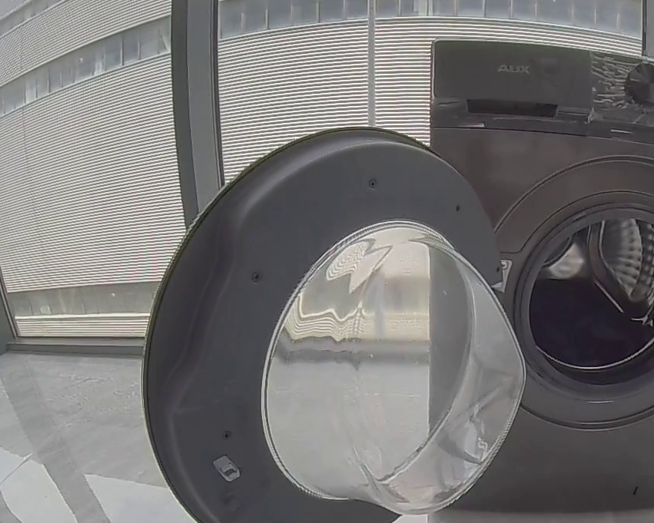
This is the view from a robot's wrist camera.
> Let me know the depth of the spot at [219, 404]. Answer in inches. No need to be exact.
11 inches
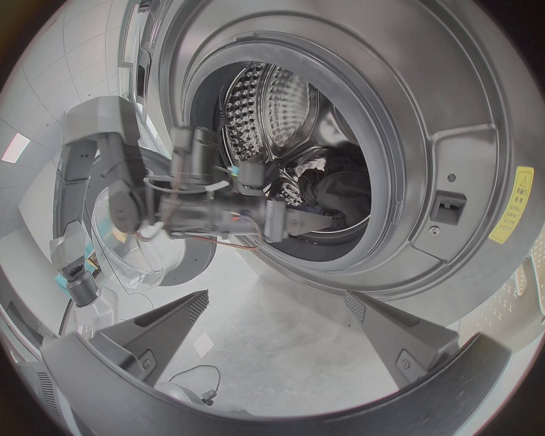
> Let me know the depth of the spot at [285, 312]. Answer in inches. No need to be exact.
19 inches
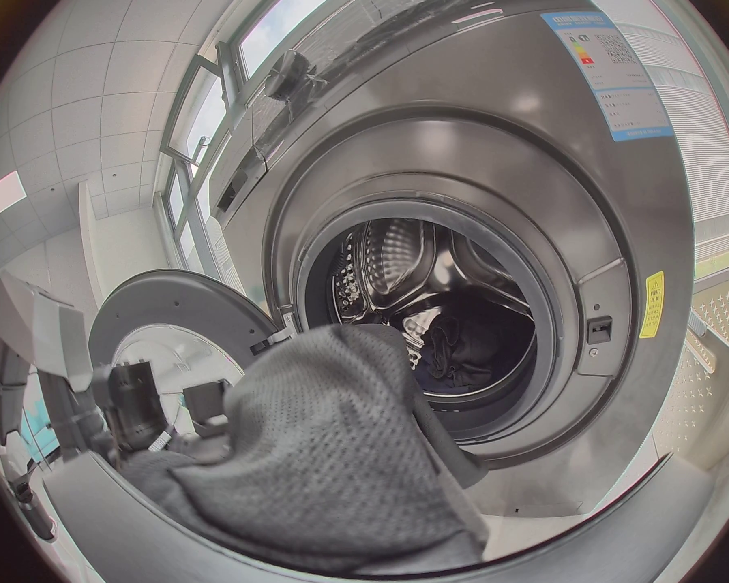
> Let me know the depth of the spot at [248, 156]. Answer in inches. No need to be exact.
9 inches
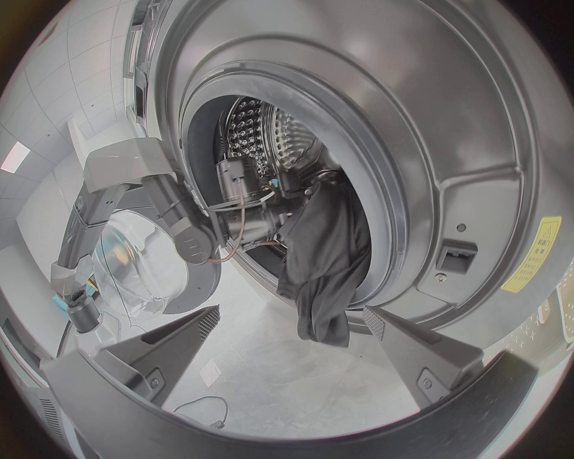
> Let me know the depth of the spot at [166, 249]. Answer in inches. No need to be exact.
12 inches
